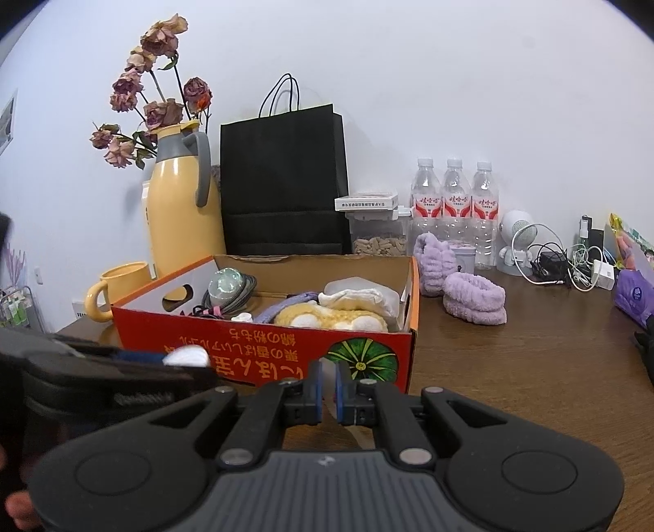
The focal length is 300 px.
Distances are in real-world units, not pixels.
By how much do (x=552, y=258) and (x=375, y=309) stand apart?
503mm

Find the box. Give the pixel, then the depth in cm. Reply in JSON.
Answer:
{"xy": [266, 348], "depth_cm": 23.8}

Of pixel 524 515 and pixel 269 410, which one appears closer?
pixel 524 515

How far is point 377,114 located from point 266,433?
0.653 m

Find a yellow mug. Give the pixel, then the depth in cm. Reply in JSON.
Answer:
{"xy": [119, 287], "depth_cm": 40.9}

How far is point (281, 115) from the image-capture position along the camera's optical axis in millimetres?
506

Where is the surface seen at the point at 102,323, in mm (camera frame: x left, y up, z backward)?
(373, -46, -402)

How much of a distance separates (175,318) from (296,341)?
11.9 centimetres

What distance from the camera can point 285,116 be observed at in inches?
19.86

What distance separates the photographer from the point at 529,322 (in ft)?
1.149

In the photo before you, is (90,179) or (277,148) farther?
(90,179)

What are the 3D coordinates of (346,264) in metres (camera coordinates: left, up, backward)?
(-0.026, 0.044, -0.431)

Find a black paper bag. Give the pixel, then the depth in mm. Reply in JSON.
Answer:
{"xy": [282, 184], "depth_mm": 552}

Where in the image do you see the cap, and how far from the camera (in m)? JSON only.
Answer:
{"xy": [186, 355], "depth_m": 0.203}

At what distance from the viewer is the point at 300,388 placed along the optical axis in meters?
0.101

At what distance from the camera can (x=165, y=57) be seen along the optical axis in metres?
0.559

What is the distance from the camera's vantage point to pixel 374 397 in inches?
3.67

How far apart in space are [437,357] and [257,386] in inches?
7.18

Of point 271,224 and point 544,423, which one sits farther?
point 271,224

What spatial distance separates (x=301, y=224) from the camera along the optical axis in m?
0.565

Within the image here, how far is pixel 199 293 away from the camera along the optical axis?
17.25 inches
